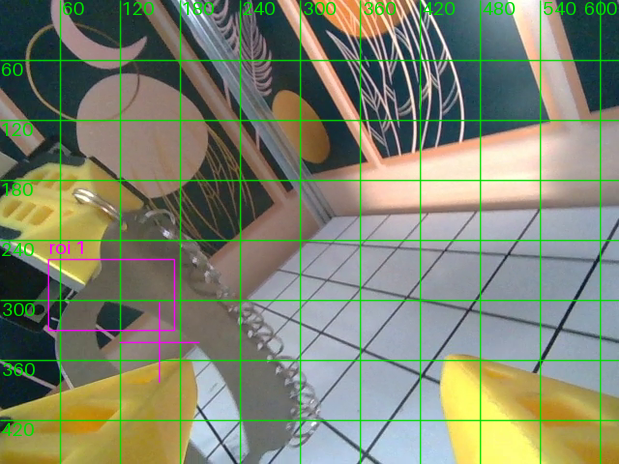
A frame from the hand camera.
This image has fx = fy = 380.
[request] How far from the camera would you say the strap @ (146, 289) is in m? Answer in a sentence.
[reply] In camera coordinates, the strap @ (146, 289) has a depth of 0.171 m.
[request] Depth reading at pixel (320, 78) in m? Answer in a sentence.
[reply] The z-distance from the camera to pixel (320, 78) is 0.710 m.
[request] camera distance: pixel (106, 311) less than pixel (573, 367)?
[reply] nope
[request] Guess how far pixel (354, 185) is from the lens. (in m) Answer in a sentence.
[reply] Pixel (354, 185) is at a depth of 0.853 m.
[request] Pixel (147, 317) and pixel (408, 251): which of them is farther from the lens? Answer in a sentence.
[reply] For pixel (147, 317) versus pixel (408, 251), the deeper object is pixel (147, 317).
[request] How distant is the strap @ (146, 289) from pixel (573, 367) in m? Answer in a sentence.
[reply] Pixel (573, 367) and the strap @ (146, 289) sit about 0.353 m from each other.
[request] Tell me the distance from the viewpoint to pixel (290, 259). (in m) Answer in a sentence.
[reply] Pixel (290, 259) lies at roughly 0.884 m from the camera.
